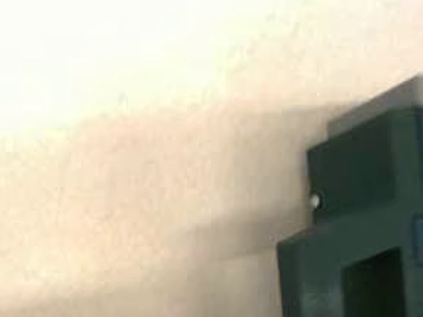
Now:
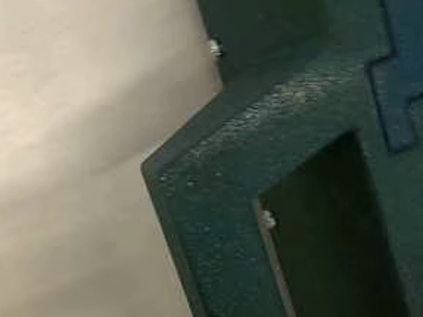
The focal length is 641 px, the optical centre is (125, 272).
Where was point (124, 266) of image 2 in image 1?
hidden
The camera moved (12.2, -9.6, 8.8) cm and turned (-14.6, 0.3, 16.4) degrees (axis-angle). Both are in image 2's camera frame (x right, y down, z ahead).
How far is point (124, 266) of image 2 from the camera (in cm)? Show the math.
Same point in image 1: hidden, so can't triangulate
Depth by eye ≈ 21.0 cm
